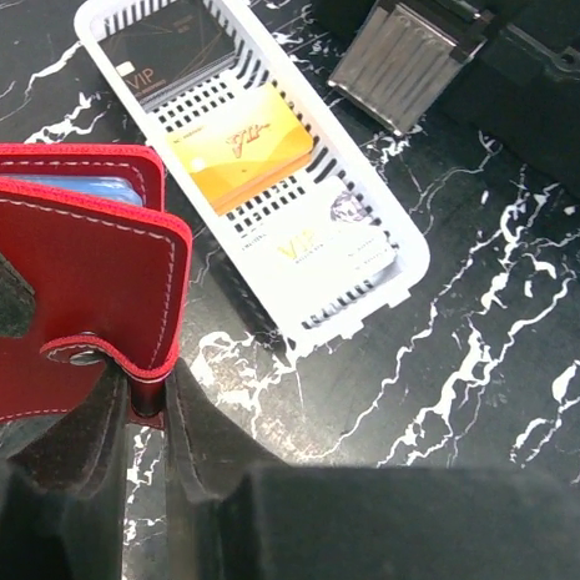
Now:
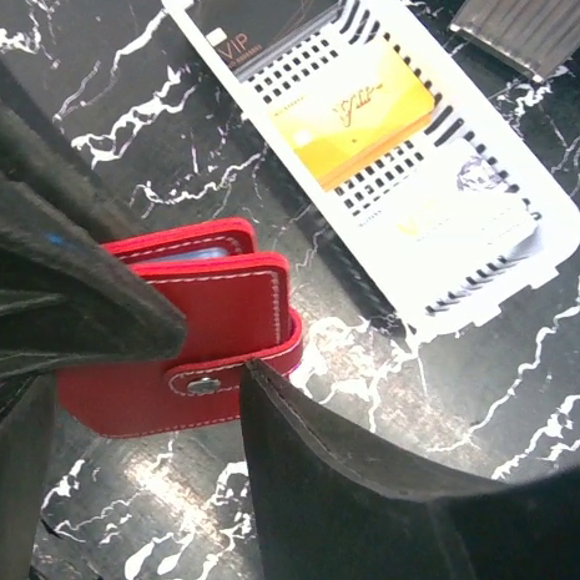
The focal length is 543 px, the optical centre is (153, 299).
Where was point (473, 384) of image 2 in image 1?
[343, 397]
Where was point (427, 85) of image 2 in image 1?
[307, 128]
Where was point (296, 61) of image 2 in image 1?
[197, 99]
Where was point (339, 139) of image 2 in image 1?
[231, 168]
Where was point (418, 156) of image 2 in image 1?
[300, 190]
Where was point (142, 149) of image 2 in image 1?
hidden
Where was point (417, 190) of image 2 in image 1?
[296, 218]
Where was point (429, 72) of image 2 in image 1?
[309, 117]
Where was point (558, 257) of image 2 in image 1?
[410, 281]
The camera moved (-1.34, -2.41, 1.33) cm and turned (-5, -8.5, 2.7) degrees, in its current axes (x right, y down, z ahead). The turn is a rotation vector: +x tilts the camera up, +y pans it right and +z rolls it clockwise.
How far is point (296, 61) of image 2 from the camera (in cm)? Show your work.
In image 1: (197, 99)
Lens distortion: small
With the camera's turn undone = (197, 99) rotated by (5, 8.5, -2.7) degrees = (272, 34)
Shift in y = 34 − 61 = -27 px
Pixels from centre = 34 − 299 = -265 px
Depth = (focal length × move down − pixels from centre × move ahead) / shift = (543 × (-2.41) − (-265) × 1.33) / (-27) = (-1308.63 − (-352.45)) / (-27) = -956.18 / (-27) = 35.4 cm
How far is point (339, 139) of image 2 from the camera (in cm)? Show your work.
In image 1: (231, 168)
Lens distortion: small
With the camera's turn undone = (231, 168) rotated by (5, 8.5, -2.7) degrees = (311, 106)
Shift in y = 106 − 139 = -33 px
Pixels from centre = 106 − 299 = -193 px
Depth = (focal length × move down − pixels from centre × move ahead) / shift = (543 × (-2.41) − (-193) × 1.33) / (-33) = (-1308.63 − (-256.69)) / (-33) = -1051.94 / (-33) = 31.9 cm
